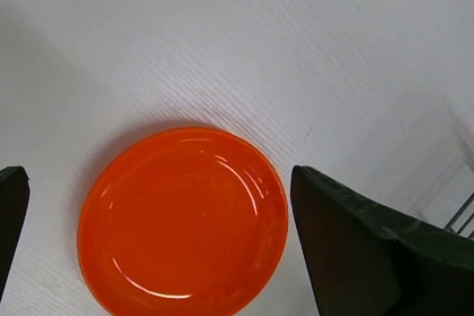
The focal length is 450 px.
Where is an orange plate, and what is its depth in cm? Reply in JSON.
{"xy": [184, 223], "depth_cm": 31.6}
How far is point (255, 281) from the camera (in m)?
0.33
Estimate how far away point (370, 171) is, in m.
0.36
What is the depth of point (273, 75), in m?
0.32
